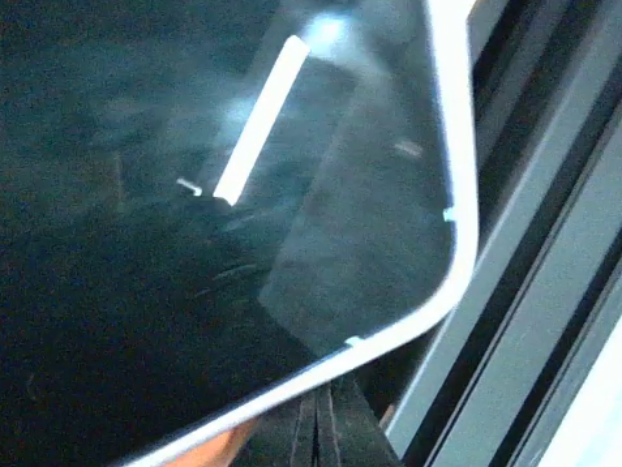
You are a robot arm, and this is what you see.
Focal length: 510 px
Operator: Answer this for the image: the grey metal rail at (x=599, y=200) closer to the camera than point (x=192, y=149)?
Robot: nope
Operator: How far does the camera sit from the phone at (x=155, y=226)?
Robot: about 9.2 centimeters
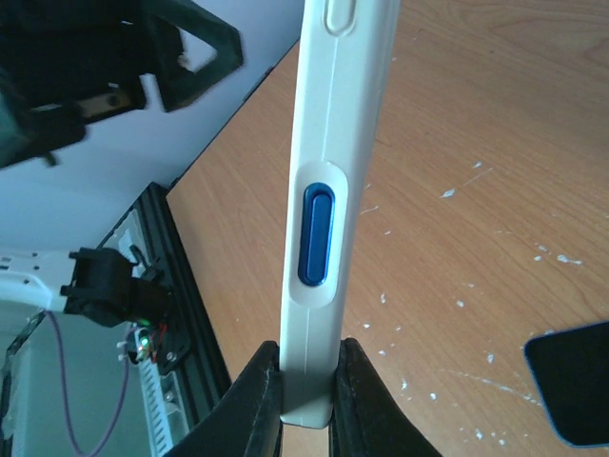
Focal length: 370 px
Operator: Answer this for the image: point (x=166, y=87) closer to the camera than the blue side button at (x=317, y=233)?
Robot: nope
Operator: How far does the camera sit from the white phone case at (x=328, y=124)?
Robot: about 5.6 centimeters
